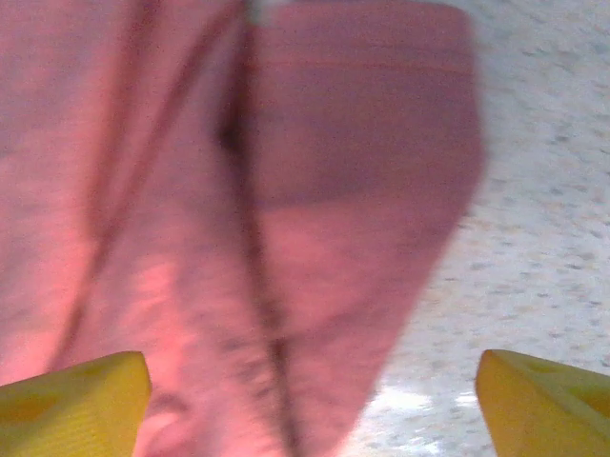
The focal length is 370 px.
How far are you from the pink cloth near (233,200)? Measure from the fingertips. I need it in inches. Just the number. 3.5
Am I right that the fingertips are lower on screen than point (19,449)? no
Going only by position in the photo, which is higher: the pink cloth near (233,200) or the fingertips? the pink cloth near (233,200)
